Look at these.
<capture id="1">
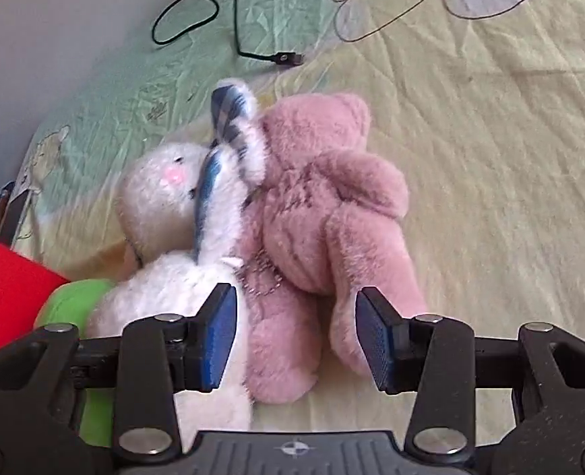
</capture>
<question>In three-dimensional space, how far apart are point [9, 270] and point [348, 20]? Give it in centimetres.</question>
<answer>31.0 centimeters</answer>
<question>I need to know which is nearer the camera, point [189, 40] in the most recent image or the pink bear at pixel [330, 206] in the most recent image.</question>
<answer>Should be the pink bear at pixel [330, 206] in the most recent image.</answer>
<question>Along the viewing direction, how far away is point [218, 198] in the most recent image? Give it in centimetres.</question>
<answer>It's about 20.4 centimeters away.</answer>
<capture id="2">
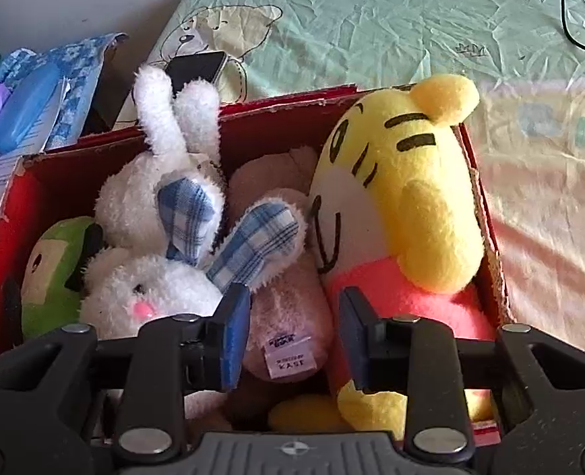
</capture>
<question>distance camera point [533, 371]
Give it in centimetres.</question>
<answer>About 7.3 centimeters from the camera.</answer>
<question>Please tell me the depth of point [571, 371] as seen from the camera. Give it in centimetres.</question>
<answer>The camera is 7.6 centimeters from point [571, 371].</answer>
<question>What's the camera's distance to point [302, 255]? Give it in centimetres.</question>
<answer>About 23.7 centimeters.</answer>
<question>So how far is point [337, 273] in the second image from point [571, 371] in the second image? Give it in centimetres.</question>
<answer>It comes to 15.4 centimeters.</answer>
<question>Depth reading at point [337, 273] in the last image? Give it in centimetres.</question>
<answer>Estimated at 22.7 centimeters.</answer>
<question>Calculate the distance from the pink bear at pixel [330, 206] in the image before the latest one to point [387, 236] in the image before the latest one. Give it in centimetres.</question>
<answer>Somewhere around 3.1 centimeters.</answer>
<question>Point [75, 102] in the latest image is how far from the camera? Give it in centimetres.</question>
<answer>About 58.8 centimeters from the camera.</answer>
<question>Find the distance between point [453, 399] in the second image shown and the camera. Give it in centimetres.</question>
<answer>6.9 centimeters.</answer>
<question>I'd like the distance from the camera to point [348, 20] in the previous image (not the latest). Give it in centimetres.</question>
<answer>Its depth is about 34.2 centimeters.</answer>
